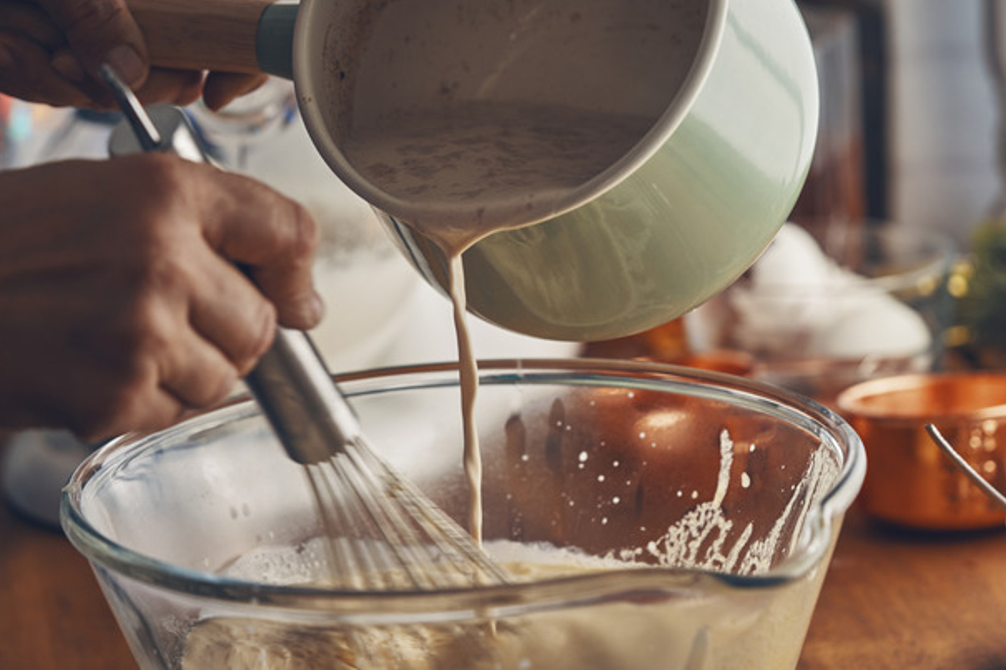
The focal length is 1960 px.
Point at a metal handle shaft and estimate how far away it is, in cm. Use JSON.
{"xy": [288, 354], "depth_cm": 64.4}
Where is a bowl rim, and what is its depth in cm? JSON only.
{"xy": [493, 597], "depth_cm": 52.8}
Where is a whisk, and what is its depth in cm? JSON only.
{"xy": [336, 449], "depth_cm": 65.6}
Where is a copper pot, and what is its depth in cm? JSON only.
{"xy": [968, 428], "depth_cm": 83.0}
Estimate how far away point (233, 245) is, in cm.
60.0
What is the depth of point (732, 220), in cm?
61.2
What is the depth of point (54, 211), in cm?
58.0
